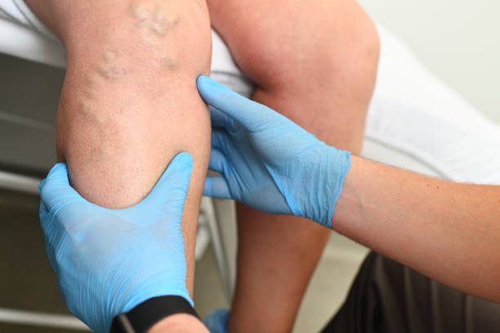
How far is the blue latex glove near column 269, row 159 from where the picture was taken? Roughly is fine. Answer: around 47 centimetres
